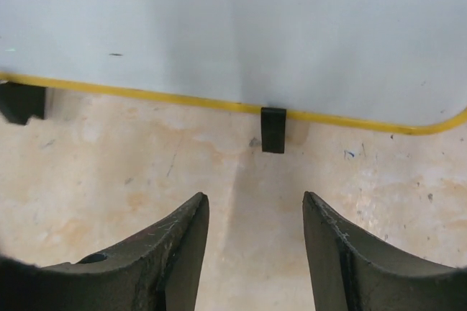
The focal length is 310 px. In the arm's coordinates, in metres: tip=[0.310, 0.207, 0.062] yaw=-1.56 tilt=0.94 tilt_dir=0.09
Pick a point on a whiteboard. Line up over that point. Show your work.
Whiteboard: at (381, 52)
Spot straight below the gripper: (264, 194)
Offset right in the picture ≈ 0.053 m
Offset up in the picture ≈ 0.060 m
Picture right, in the arm's axes = (cos(yaw), sin(yaw)) = (cos(-1.56), sin(-1.56)) = (0.011, -1.000)
Picture up, in the arm's axes = (-sin(yaw), cos(yaw)) = (1.000, 0.011)
Move = offset right × picture right + offset up × picture up = 0.053 × (0.011, -1.000) + 0.060 × (1.000, 0.011) = (0.061, -0.052) m
Goal = tip + move = (0.310, 0.207) + (0.061, -0.052) = (0.371, 0.155) m
Distance to move = √(0.061² + (-0.052)²) = 0.080 m
Lined up before the move (within 0.02 m)? 0.080 ≥ 0.02, so no
